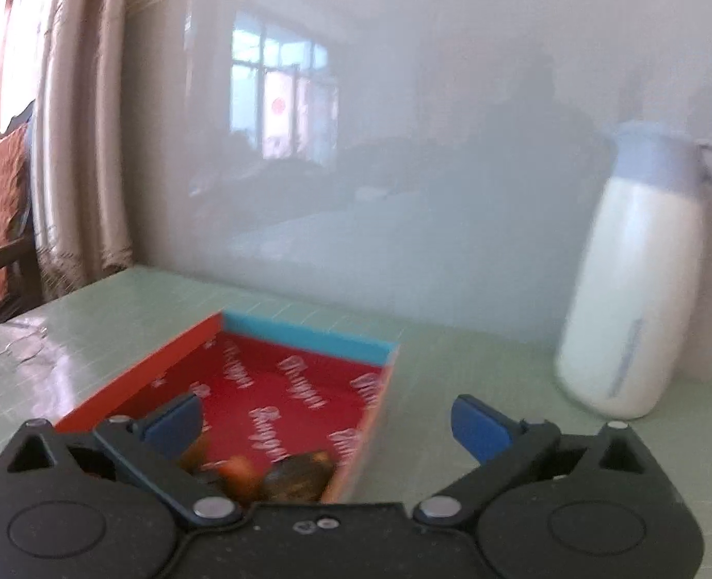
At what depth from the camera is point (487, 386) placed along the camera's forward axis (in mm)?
350

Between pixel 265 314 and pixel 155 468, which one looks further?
pixel 265 314

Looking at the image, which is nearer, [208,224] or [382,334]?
[382,334]

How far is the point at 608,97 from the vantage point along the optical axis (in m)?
0.315

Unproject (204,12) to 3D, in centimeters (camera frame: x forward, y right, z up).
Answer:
(47.5, -23.7, 46.1)

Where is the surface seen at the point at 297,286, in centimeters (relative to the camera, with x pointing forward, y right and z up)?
(54.8, -8.3, 0.4)

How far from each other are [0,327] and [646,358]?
2.460 ft

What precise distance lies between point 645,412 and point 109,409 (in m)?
0.460

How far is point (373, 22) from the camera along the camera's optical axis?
1.294 feet

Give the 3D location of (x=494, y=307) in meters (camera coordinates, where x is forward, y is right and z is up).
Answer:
(0.441, 0.166, -0.020)

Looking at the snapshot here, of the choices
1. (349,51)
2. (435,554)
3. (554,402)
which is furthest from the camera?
(349,51)

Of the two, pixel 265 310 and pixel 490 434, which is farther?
pixel 265 310

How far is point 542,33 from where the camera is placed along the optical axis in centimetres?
32.2

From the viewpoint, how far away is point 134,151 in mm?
616

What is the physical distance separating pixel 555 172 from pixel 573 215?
0.050 meters

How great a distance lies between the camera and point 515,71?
352 millimetres

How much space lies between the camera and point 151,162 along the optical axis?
60.4 centimetres

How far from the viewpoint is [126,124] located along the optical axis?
0.607 m

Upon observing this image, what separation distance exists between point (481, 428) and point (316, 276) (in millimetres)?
438

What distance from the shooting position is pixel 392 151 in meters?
0.439

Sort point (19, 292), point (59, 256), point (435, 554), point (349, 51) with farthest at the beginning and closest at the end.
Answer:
point (19, 292) → point (59, 256) → point (349, 51) → point (435, 554)

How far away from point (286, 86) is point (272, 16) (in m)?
0.119

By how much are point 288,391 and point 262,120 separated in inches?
14.91
